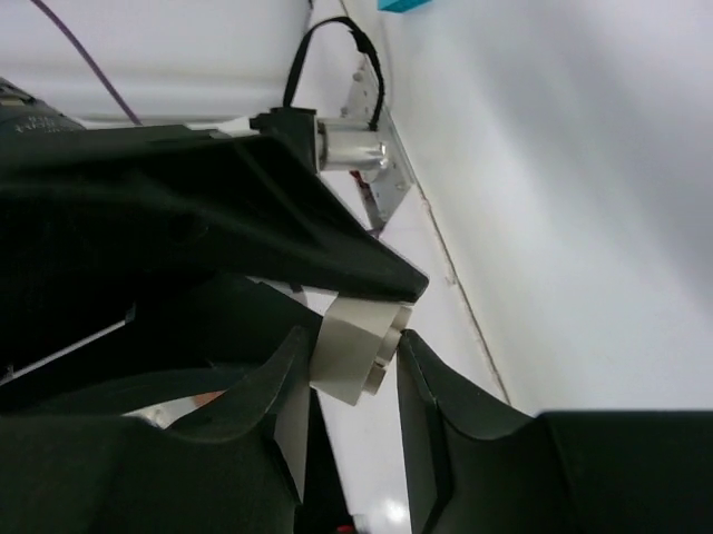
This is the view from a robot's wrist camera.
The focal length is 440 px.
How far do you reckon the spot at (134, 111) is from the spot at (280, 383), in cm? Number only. 89.7
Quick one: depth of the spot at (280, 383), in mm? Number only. 94
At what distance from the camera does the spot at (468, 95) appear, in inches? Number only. 16.0
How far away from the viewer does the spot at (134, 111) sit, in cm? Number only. 81.8
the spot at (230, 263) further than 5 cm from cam yes
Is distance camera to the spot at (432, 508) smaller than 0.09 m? yes
